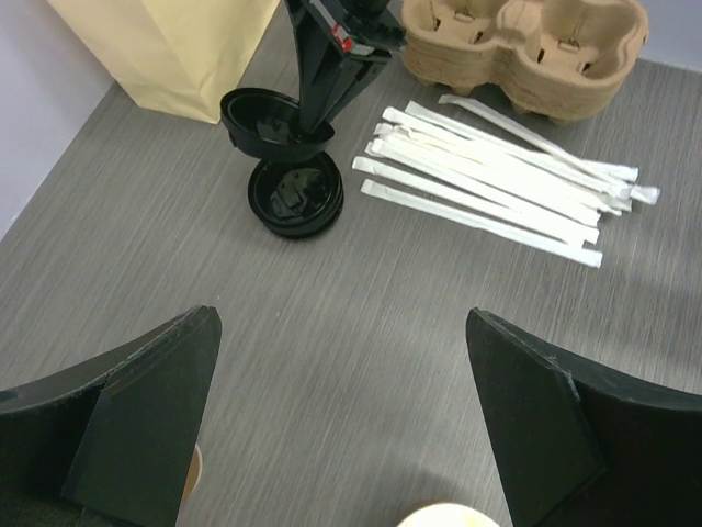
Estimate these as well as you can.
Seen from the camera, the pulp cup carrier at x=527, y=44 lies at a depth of 15.5 in.
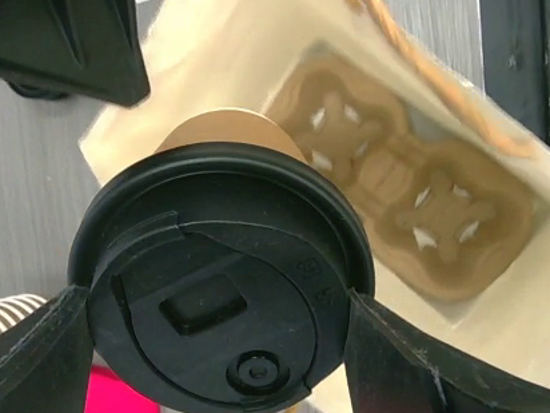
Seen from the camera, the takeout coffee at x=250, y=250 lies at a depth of 5.1 in.
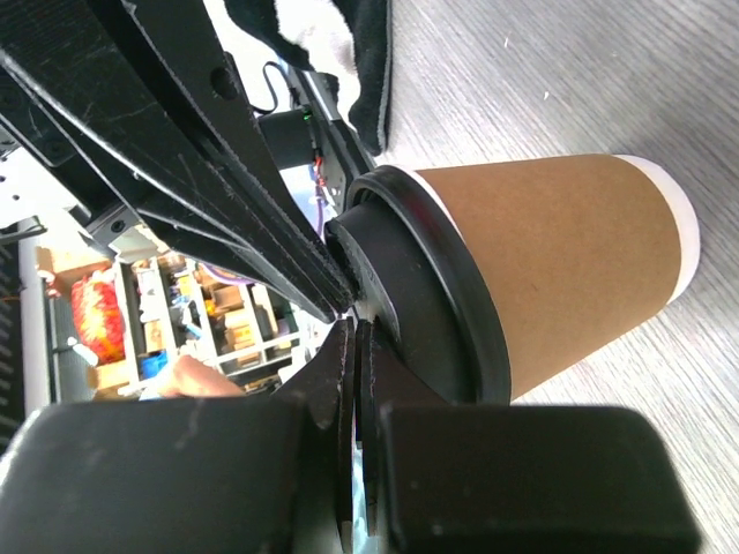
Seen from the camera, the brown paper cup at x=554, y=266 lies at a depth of 4.6 in.
